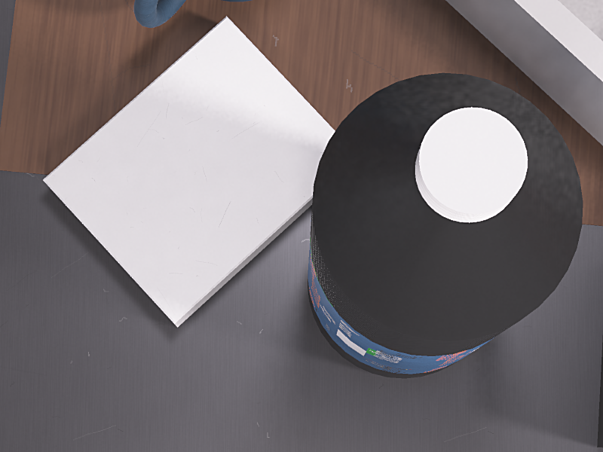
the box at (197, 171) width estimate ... 4.5 inches
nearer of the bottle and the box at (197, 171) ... the bottle
